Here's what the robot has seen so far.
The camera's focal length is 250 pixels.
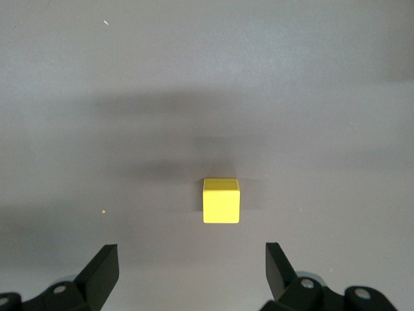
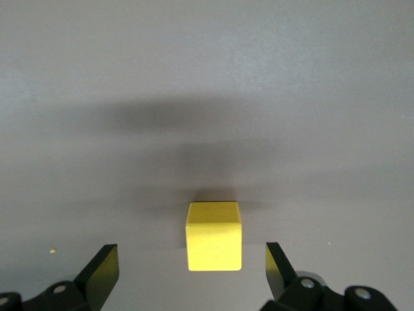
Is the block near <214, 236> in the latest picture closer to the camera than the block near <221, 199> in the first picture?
Yes

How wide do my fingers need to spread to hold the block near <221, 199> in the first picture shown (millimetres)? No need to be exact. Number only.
51

